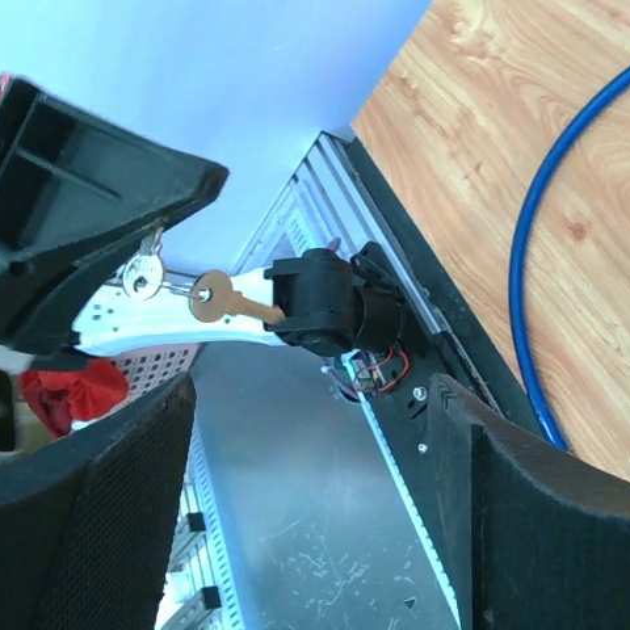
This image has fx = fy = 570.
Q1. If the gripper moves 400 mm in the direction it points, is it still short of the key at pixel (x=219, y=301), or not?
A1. No

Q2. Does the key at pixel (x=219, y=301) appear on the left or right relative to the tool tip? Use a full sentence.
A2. To bring the tool in line with the key at pixel (x=219, y=301), nudge it left.

